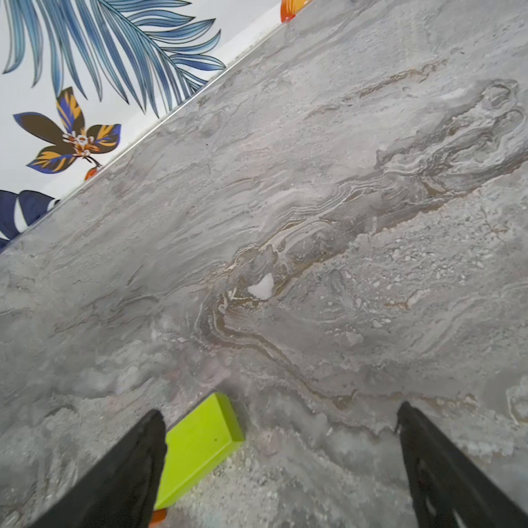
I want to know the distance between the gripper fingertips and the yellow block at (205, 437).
4.0 inches
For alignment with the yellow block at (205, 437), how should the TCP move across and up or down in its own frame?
left by 1.9 inches; down by 3.0 inches
